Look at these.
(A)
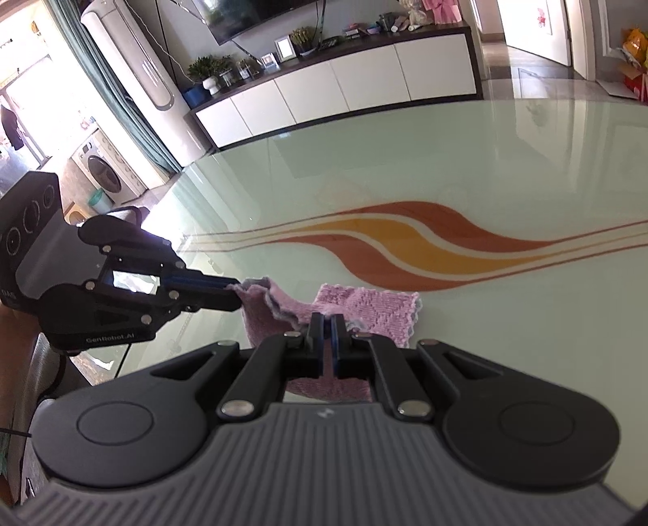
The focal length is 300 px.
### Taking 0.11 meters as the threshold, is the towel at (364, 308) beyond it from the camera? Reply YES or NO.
YES

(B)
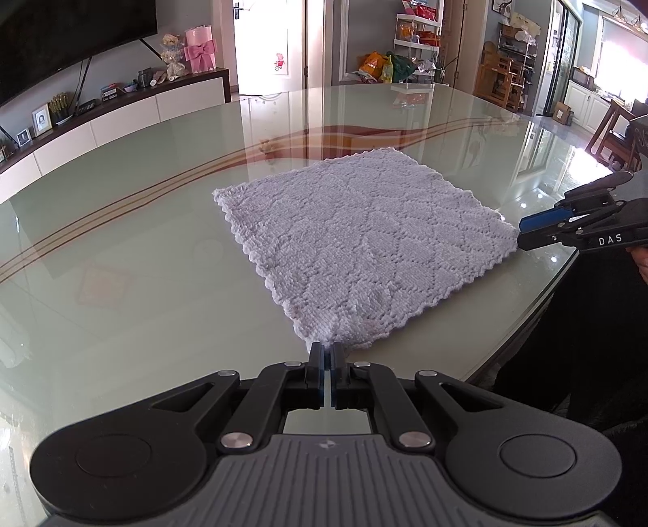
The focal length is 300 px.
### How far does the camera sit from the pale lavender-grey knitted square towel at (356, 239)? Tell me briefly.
Estimated at 0.239 meters.

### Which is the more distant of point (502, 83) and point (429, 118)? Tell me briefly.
Point (502, 83), I'd say.

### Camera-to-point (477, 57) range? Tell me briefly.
Depth: 2.291 meters.

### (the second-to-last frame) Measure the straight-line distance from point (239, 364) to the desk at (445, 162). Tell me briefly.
Roughly 0.383 meters in a straight line.

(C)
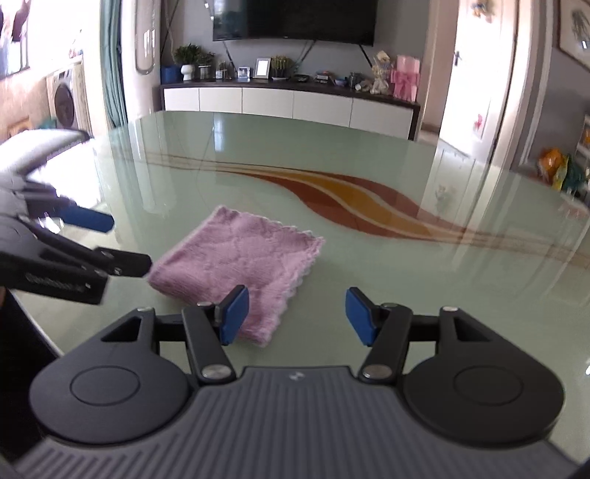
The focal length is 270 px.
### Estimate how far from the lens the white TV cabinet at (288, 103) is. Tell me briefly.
Around 1.601 meters.

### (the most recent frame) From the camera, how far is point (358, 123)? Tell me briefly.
Depth: 1.541 meters.

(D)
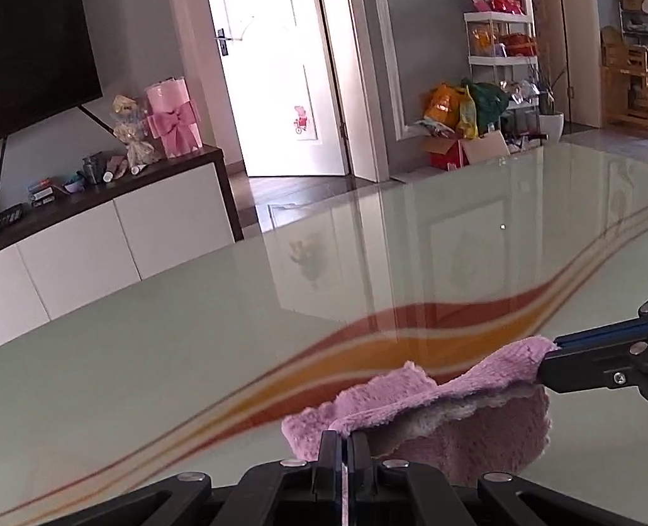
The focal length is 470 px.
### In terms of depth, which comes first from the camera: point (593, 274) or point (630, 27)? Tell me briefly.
point (593, 274)

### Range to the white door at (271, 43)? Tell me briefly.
Its depth is about 2.389 meters.

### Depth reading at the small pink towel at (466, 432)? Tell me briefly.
That's 0.162 meters.

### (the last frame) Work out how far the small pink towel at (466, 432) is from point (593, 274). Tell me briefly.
Around 0.336 meters.

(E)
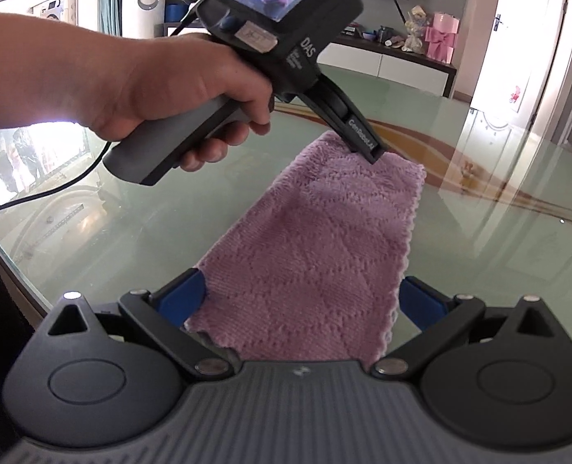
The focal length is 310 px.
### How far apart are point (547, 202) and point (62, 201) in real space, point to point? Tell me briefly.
0.476 meters

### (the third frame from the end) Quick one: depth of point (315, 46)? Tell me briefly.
Point (315, 46) sits about 1.608 meters away.

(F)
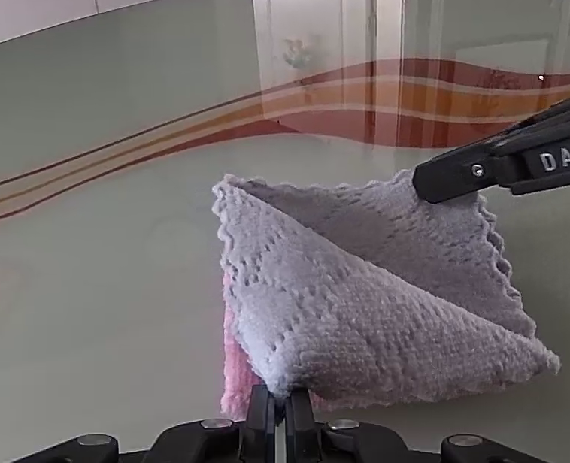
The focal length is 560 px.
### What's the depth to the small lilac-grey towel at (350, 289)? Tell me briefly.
0.158 meters from the camera.

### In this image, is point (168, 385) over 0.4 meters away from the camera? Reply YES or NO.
NO

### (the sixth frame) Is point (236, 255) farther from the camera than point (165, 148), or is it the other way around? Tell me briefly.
Point (165, 148), I'd say.

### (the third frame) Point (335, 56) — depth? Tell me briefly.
Approximately 1.617 meters.

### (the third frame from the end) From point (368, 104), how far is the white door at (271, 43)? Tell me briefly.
~0.704 meters

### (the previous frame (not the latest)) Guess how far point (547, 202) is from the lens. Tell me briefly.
0.255 meters from the camera.

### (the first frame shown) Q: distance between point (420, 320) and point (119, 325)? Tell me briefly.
That's roughly 0.232 meters.

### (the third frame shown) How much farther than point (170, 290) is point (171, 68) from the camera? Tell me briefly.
Close to 1.649 meters.

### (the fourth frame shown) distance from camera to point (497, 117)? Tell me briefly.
Looks like 2.188 meters.

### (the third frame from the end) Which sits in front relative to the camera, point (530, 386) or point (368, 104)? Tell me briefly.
Point (530, 386), I think.

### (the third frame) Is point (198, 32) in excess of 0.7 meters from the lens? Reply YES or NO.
YES

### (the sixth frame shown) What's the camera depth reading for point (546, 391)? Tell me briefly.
Approximately 0.192 meters.

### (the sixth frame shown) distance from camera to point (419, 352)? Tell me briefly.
I'd say 0.155 meters.

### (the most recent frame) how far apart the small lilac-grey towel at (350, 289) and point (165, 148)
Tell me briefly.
Straight line: 0.214 meters.

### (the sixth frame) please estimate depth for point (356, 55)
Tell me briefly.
That's 0.433 meters.

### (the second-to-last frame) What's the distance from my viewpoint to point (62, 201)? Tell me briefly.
About 0.189 meters from the camera.

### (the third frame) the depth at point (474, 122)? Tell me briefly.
About 1.939 meters.

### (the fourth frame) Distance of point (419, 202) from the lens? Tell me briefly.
Point (419, 202) sits about 0.655 meters away.

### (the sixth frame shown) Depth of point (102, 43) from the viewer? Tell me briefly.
Maybe 0.503 meters.

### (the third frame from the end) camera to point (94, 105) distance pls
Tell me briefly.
1.596 meters or so.

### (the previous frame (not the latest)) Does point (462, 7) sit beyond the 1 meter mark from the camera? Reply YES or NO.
YES

